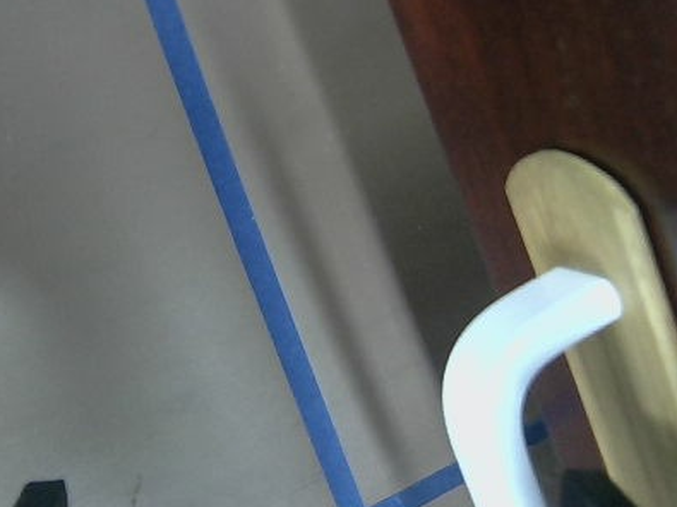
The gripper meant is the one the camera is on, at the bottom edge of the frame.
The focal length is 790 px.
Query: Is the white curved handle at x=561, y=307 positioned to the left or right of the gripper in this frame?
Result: right
